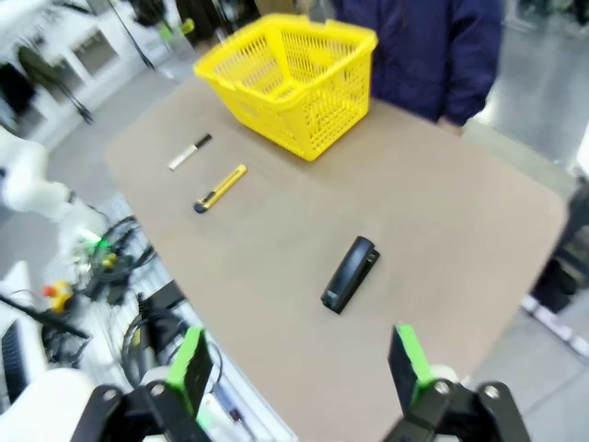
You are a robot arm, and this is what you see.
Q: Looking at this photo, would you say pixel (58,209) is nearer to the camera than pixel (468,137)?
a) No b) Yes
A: b) Yes
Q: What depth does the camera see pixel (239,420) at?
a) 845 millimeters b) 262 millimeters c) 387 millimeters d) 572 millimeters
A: d) 572 millimeters
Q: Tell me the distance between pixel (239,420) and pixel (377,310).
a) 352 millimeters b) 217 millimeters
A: a) 352 millimeters
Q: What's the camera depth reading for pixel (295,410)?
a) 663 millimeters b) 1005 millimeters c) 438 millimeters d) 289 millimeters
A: c) 438 millimeters
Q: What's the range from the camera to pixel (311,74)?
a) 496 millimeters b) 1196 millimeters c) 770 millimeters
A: c) 770 millimeters
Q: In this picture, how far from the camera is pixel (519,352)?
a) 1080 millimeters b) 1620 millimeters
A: a) 1080 millimeters
